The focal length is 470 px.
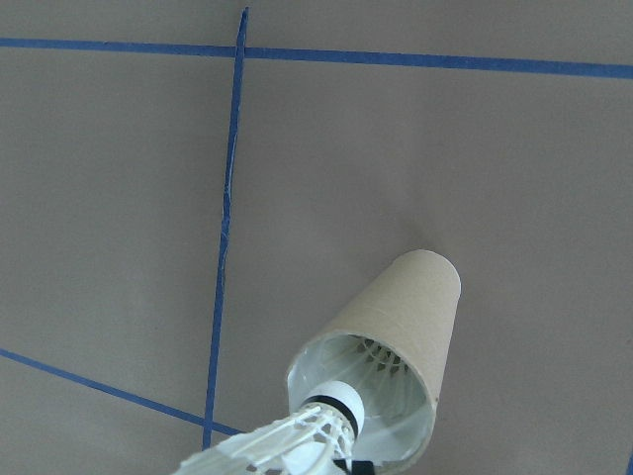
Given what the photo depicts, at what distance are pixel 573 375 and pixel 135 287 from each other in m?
0.446

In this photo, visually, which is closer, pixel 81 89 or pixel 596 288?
pixel 596 288

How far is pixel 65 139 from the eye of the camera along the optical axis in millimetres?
534

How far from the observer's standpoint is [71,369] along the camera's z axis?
0.581 m

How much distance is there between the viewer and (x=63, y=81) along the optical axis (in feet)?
1.716

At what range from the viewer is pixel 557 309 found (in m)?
0.382

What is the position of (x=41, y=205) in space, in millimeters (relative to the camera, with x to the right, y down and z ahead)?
(-331, -49, 560)

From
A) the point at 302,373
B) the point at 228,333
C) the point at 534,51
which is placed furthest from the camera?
the point at 228,333

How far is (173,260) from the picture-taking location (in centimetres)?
50.5

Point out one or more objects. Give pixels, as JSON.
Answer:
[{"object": "shuttlecock", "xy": [316, 435]}]

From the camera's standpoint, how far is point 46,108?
537 mm

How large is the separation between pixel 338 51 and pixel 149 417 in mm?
451

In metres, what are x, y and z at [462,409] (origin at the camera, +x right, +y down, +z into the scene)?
(0.132, 0.147, 0.420)

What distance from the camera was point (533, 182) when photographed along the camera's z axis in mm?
375

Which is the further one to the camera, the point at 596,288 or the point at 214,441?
the point at 214,441

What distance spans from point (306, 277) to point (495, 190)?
0.189m

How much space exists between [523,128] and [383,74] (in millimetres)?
125

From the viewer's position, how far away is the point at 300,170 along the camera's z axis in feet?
1.448
